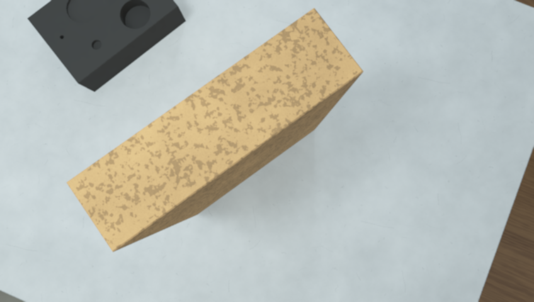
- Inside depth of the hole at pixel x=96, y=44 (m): 0.004 metres
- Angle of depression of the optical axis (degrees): 85°
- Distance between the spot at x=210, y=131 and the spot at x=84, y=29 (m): 0.300 metres
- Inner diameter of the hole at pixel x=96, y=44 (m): 0.012 metres
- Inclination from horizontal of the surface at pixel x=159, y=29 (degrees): 90°
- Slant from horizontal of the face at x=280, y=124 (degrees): 1°
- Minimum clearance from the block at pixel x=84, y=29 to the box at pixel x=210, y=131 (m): 0.153 metres
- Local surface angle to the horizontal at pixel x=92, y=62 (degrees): 0°
